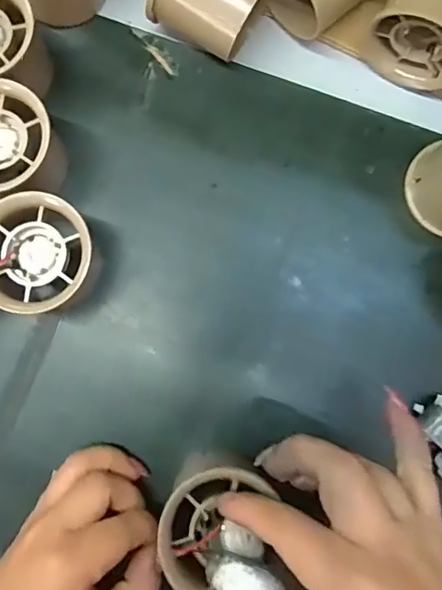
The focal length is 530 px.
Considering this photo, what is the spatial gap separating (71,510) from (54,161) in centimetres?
17.8

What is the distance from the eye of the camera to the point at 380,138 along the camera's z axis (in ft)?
0.997

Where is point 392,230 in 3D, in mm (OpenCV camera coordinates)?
(96, -37, 304)

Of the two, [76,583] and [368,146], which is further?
[368,146]

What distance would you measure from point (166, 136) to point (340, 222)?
0.362 feet

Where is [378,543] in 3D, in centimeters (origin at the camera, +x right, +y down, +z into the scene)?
(5.2, 8.3, 19.5)

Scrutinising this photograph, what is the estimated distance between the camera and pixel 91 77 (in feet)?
0.961

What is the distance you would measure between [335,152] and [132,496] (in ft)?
0.688

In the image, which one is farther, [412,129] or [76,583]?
[412,129]

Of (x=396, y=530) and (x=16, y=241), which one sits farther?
(x=16, y=241)

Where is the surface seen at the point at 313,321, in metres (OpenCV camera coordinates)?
(0.051, 0.014, 0.305)

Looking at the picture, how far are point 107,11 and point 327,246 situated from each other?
0.190m

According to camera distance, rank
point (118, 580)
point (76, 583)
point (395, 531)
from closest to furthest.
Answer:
point (395, 531)
point (76, 583)
point (118, 580)

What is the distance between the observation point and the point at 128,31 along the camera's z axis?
29.9cm

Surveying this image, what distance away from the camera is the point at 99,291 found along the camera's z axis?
0.292 meters

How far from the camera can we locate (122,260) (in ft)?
0.960

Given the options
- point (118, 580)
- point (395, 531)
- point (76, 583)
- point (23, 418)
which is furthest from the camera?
point (23, 418)

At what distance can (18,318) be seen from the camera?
28.9 cm

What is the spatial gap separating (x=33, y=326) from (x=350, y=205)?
7.41 inches

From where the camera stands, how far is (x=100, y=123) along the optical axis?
0.293 m

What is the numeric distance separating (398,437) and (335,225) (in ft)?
0.393

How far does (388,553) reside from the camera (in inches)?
7.64

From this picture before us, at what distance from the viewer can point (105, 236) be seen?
29.2 centimetres
